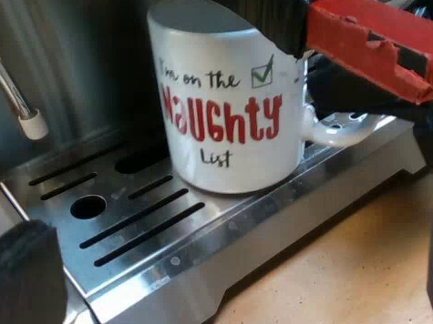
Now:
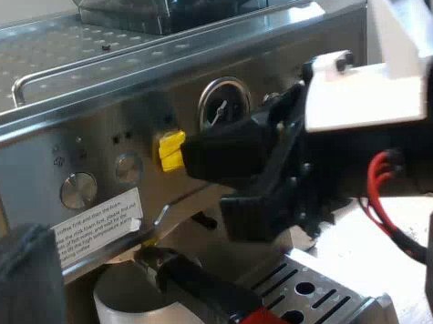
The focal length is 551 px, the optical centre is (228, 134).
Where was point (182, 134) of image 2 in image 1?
out of view
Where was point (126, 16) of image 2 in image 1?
out of view
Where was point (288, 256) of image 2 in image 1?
hidden
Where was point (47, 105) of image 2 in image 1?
out of view
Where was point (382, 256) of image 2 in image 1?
out of view
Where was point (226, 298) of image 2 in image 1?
out of view
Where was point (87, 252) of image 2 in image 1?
out of view
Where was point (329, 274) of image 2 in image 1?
hidden
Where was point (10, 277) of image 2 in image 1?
on the gripper
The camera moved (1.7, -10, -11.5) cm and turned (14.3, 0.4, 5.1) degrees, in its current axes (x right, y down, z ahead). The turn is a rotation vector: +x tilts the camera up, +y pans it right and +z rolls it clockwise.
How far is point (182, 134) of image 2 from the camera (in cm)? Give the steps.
Match in image 1: out of view, so can't triangulate
Depth by eye ~ 32.3 cm
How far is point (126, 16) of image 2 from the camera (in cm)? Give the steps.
Match in image 1: out of view, so can't triangulate
Depth by eye ~ 40.8 cm
